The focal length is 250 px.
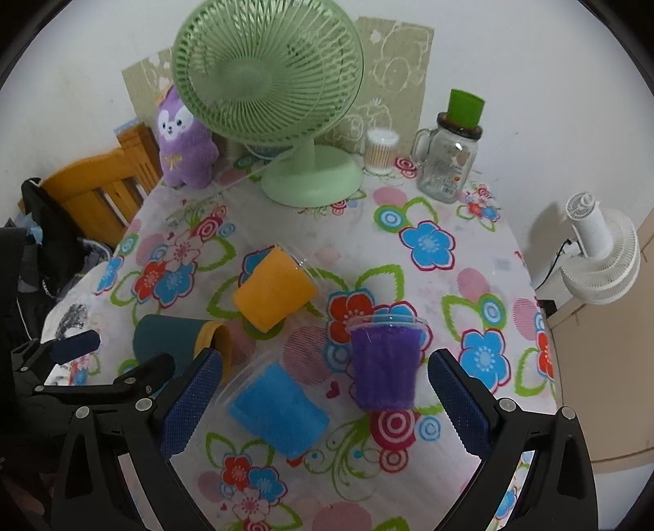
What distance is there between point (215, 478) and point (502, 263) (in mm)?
465

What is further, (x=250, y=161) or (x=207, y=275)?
(x=250, y=161)

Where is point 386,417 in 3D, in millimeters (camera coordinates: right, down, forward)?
(60, 138, 219)

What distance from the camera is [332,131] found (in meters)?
0.432

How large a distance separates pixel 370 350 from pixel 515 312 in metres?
0.235

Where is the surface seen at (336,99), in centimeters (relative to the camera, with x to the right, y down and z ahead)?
(1.1, -18.4, 21.1)

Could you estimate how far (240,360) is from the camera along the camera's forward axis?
254mm

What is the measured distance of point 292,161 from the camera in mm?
383

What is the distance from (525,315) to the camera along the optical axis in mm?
266

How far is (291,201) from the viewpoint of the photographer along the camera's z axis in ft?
1.234

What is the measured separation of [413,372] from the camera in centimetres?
19.6

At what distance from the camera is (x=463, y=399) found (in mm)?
75

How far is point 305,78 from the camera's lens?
18.0 cm

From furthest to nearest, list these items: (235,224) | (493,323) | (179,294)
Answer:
(235,224)
(179,294)
(493,323)

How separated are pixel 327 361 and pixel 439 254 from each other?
0.683 feet

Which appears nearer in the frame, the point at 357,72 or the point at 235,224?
the point at 357,72

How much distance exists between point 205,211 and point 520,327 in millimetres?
516
